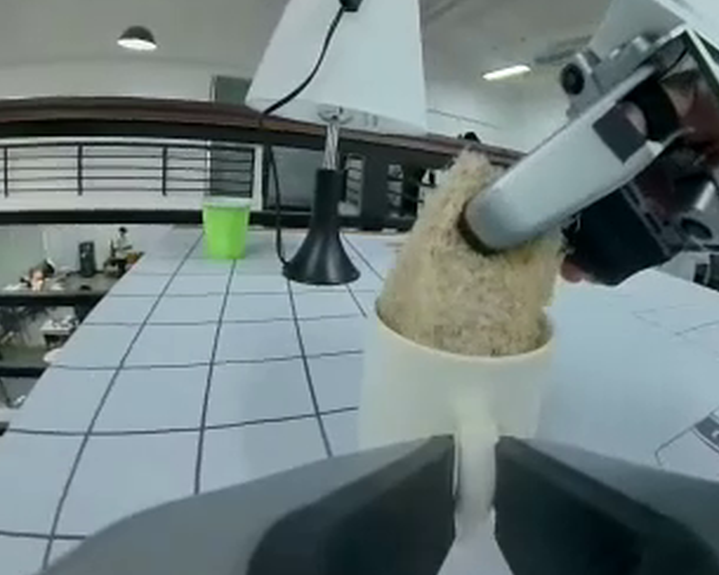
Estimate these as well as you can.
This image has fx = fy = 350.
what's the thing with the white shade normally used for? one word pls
Lighting
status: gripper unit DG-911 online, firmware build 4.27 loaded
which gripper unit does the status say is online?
Unit DG-911
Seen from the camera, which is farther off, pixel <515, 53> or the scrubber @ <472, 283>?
Pixel <515, 53>
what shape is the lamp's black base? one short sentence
It flares out like a cone toward the bottom.
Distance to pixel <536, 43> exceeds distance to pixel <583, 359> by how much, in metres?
Around 4.20m
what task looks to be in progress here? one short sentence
The inside of a mug held by the gripper is being scrubbed with a handled scrubber.
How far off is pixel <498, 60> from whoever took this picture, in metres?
Around 5.08m
